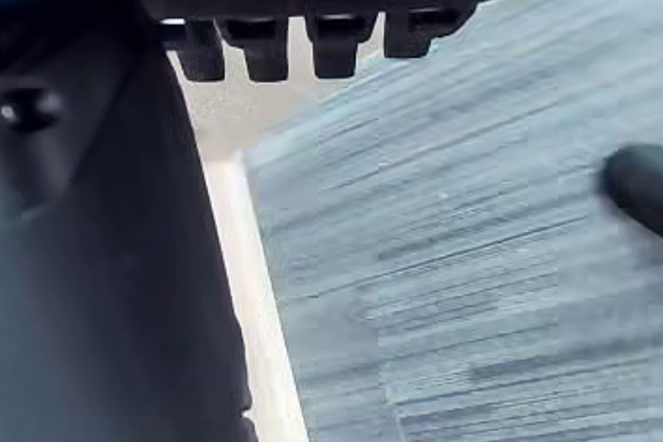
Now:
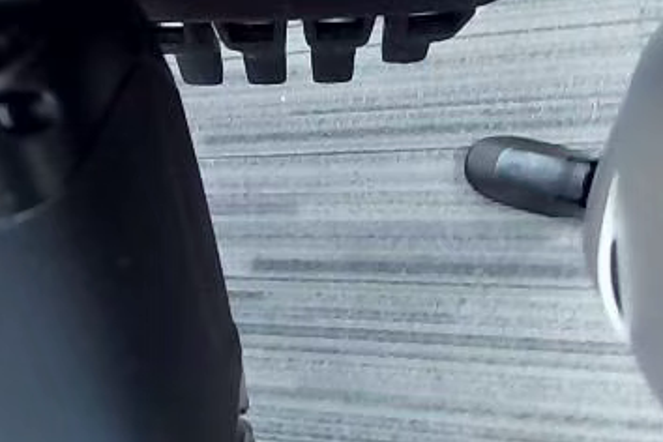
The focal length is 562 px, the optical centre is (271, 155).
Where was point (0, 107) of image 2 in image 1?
on the gripper
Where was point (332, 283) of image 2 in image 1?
[566, 378]
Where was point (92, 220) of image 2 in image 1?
on the gripper
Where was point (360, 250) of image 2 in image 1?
[585, 333]
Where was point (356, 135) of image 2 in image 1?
[536, 210]
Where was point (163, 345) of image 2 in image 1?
on the gripper
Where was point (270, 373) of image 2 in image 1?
out of view
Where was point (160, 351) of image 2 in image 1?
on the gripper
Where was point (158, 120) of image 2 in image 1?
on the gripper
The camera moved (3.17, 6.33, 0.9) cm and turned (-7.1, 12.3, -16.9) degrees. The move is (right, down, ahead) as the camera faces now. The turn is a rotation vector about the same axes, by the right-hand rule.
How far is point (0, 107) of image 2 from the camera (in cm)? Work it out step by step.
In image 1: it moves with the camera, so can't triangulate
Depth by eye ≈ 4.8 cm
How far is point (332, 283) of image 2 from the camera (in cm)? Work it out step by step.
In image 1: (566, 378)
Lens distortion: small
With the camera's turn undone = (566, 378) rotated by (7.1, -12.3, 16.9) degrees = (361, 339)
Disparity in y = 339 - 283 = 56 px
Pixels from centre = 339 - 155 = 184 px
Depth = (focal length × move down - pixels from centre × move ahead) / disparity = (562 × 6.33 - 184 × 0.9) / 56 = (3557.46 - 165.6) / 56 = 3391.86 / 56 = 60.6 cm
